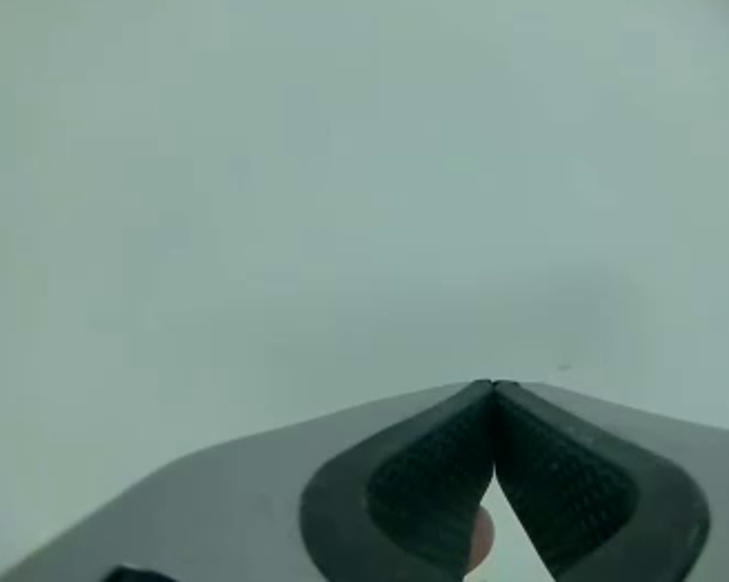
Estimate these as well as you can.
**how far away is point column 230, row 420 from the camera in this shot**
45.0 cm

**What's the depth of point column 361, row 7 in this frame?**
45.2 cm

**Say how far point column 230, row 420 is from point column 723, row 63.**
126.7 cm

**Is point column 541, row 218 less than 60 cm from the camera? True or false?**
true

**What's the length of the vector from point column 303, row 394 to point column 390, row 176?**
30.3 cm

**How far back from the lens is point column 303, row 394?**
44.3 cm

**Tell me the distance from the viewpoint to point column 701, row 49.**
39.6 cm

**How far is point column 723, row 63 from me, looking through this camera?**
38.9 cm

